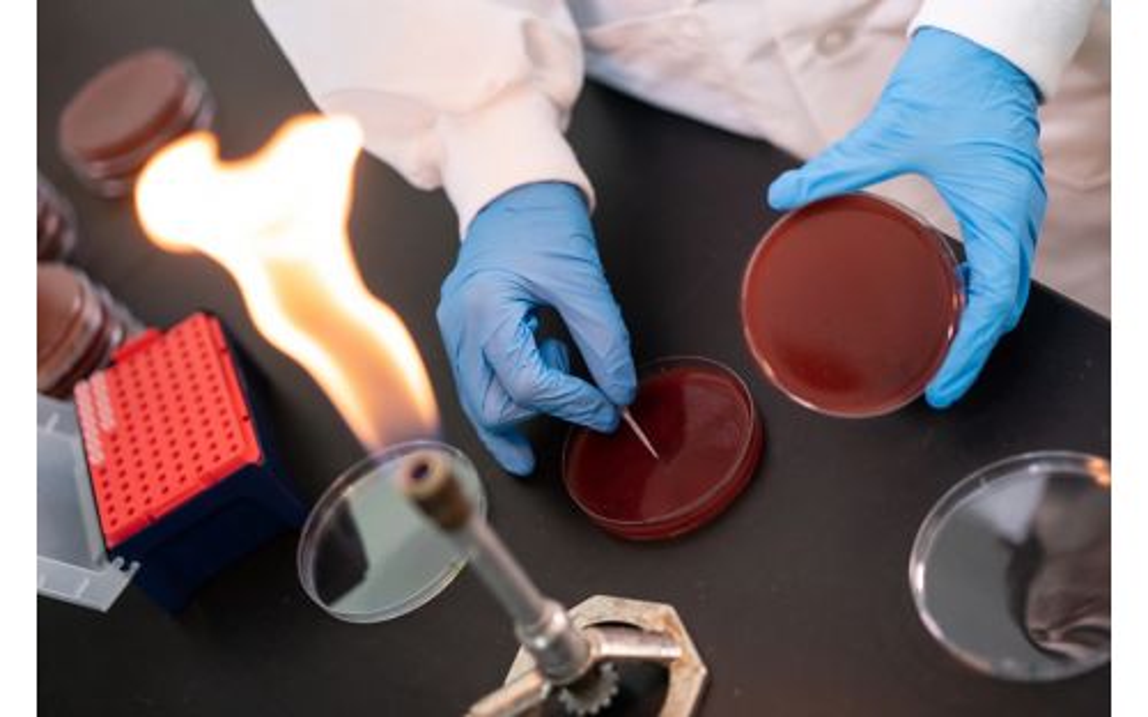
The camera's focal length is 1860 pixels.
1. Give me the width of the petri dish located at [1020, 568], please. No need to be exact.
Roughly 3 in.
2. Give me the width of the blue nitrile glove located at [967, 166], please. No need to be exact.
Roughly 5 in.
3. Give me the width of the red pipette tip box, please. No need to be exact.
Roughly 3 in.
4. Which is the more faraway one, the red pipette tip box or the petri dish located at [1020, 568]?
The red pipette tip box, it's more distant.
